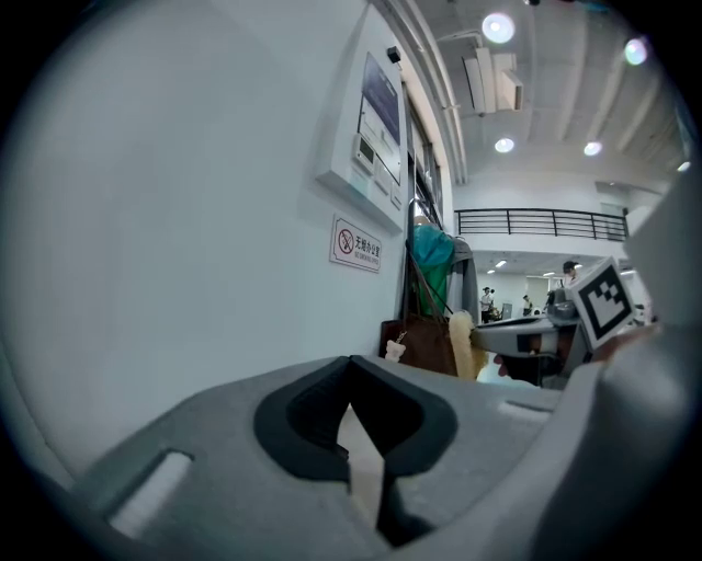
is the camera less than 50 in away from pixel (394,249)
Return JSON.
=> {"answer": true}
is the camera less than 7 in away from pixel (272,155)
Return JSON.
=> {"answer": false}
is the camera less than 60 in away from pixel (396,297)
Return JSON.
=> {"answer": true}
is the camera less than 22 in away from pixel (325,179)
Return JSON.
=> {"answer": true}
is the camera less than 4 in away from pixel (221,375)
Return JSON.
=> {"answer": false}
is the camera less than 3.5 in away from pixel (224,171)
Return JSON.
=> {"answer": false}
